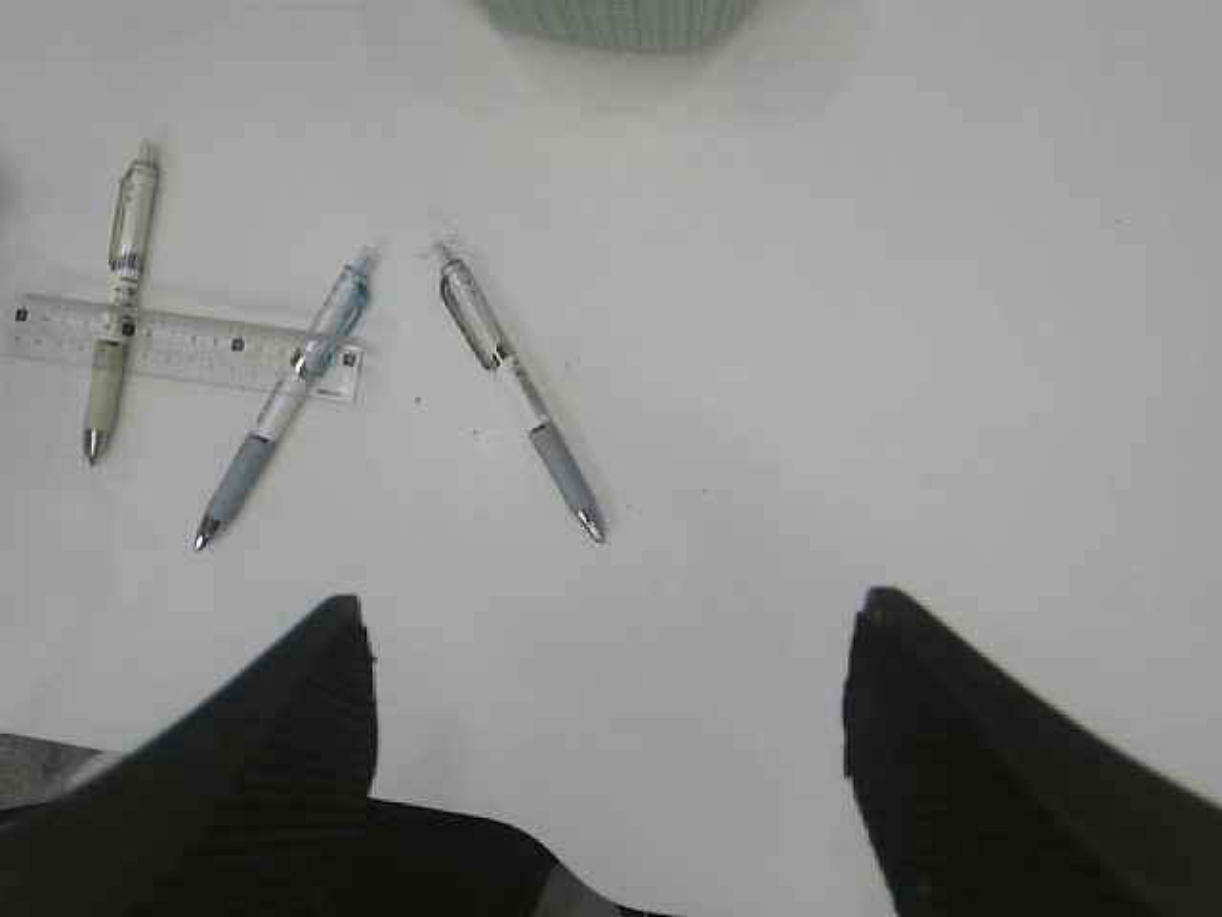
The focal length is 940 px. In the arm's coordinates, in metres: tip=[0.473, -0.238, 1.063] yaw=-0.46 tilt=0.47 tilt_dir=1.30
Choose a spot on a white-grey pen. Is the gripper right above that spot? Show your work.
White-grey pen: at (518, 388)
Spot straight below the gripper: (656, 507)
Offset right in the image ≈ -0.058 m
Offset up in the image ≈ 0.052 m
Image right, in the arm's axes = (cos(yaw), sin(yaw)) = (cos(-0.46), sin(-0.46)) = (0.896, -0.444)
Image up, in the arm's axes = (-sin(yaw), cos(yaw)) = (0.444, 0.896)
Move = offset right × image right + offset up × image up = -0.058 × (0.896, -0.444) + 0.052 × (0.444, 0.896) = (-0.029, 0.072) m
Target = tip + move = (0.473, -0.238) + (-0.029, 0.072) = (0.444, -0.166) m
Distance to move = √((-0.029)² + 0.072²) = 0.078 m
Lined up (within 0.02 m)? 0.078 ≥ 0.02, so no
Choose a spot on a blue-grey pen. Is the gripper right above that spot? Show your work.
Blue-grey pen: at (283, 402)
Spot straight below the gripper: (656, 507)
Offset right in the image ≈ -0.161 m
Offset up in the image ≈ 0.048 m
Image right, in the arm's axes = (cos(yaw), sin(yaw)) = (cos(-0.46), sin(-0.46)) = (0.896, -0.444)
Image up, in the arm's axes = (-sin(yaw), cos(yaw)) = (0.444, 0.896)
Move = offset right × image right + offset up × image up = -0.161 × (0.896, -0.444) + 0.048 × (0.444, 0.896) = (-0.123, 0.114) m
Target = tip + move = (0.473, -0.238) + (-0.123, 0.114) = (0.350, -0.124) m
Distance to move = √((-0.123)² + 0.114²) = 0.168 m
Lined up (within 0.02 m)? 0.168 ≥ 0.02, so no
